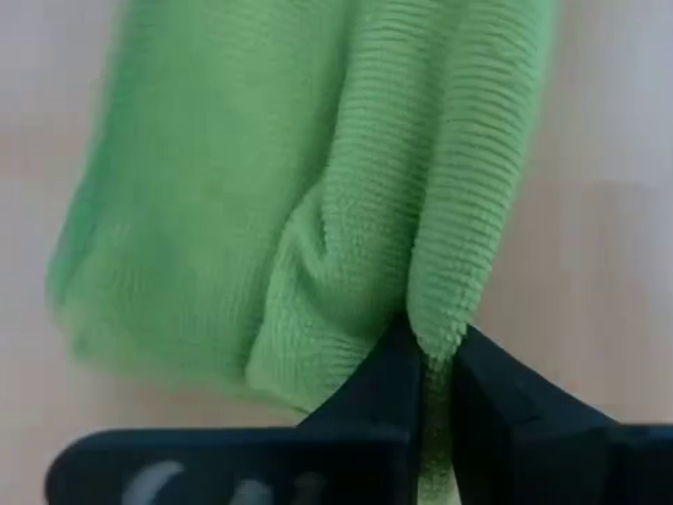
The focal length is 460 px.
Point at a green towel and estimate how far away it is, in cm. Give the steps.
Location: (288, 212)
Endpoints: (93, 148), (495, 249)
Size in pixels = √((495 - 93)² + (249 - 148)²) = 414 px
Real size ≈ 9.0 cm
Depth = focal length × real size / size in pixels = 460 × 9.0 / 414 = 10.0 cm
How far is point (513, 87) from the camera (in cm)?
8.7
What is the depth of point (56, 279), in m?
0.100
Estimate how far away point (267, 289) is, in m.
0.105
